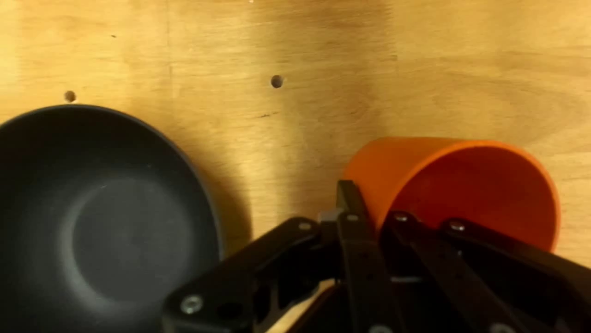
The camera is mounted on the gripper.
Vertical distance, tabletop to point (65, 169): 1.0 in
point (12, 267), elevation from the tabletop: 1.3 in
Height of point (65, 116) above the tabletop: 2.4 in
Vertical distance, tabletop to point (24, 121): 2.7 in
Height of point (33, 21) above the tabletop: 0.0 in
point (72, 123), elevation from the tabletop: 2.1 in
